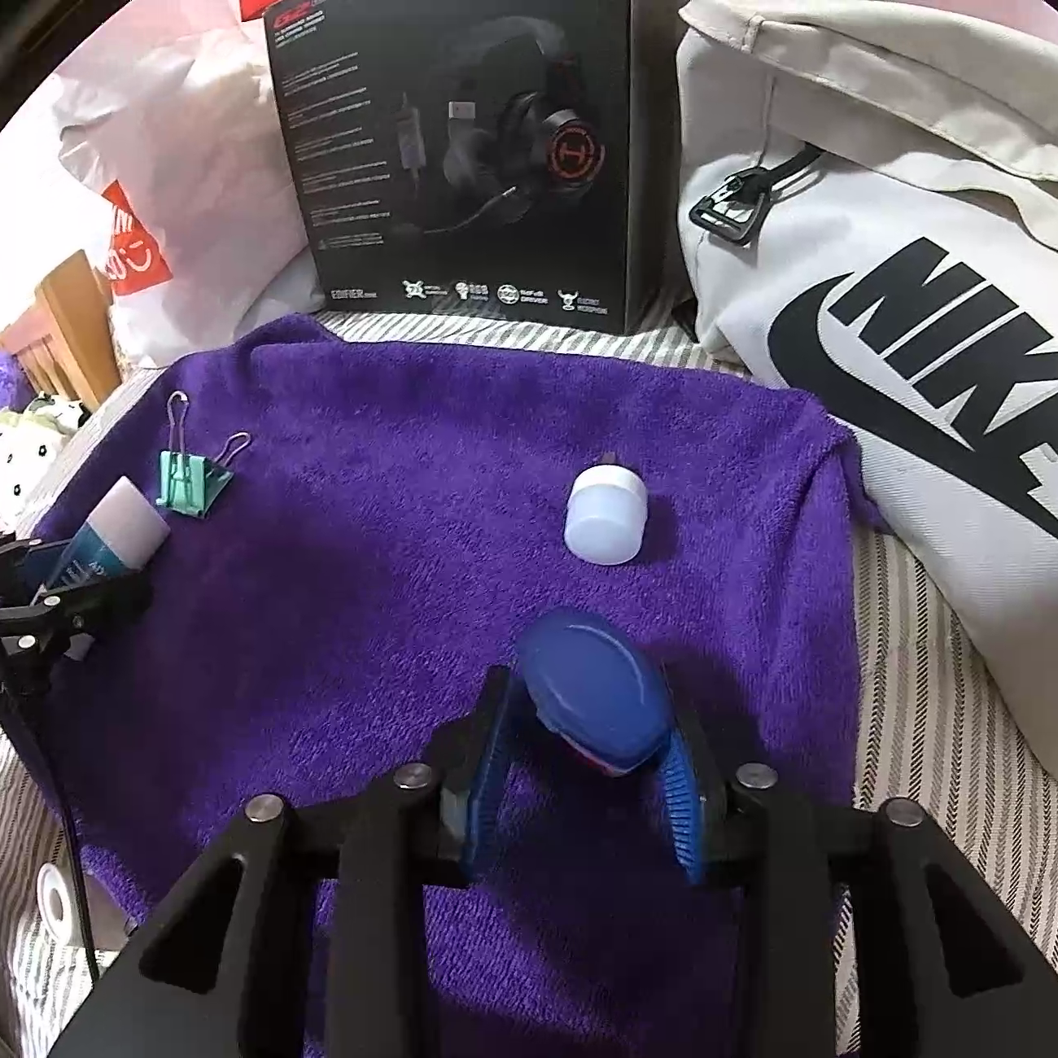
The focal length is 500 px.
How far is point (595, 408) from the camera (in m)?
0.165
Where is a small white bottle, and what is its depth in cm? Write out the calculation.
Pixel: (605, 515)
Edges: (595, 564), (617, 466)
Size in the image = sqrt((617 - 595)^2 + (564 - 466)^2) = 100 px
Actual size: about 2.9 cm
Distance from the camera = focal length * actual size / size in the image = 500 * 2.9 / 100 = 14.5 cm
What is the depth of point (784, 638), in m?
0.113
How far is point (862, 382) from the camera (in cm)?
13.0
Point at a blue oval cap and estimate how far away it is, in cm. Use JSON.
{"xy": [596, 701], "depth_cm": 9.2}
